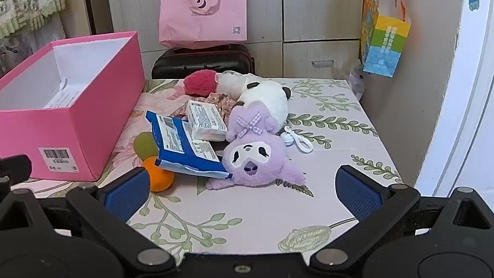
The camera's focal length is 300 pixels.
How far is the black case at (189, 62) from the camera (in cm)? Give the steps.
True span ≈ 36.1 cm
Opposite edges: (154, 65), (253, 58)
Span in the image = √((253 - 154)² + (65 - 58)²) = 99 px
Depth = focal length × true span / span in the image = 300 × 36.1 / 99 = 109.4 cm
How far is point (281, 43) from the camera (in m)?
1.24
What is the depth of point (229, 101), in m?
0.46
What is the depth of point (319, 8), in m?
1.17
